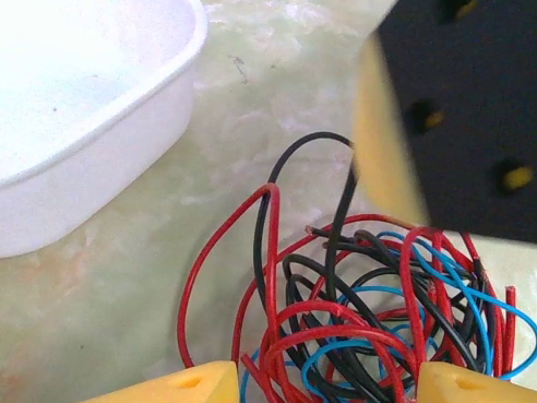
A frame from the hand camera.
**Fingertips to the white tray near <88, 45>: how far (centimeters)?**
26

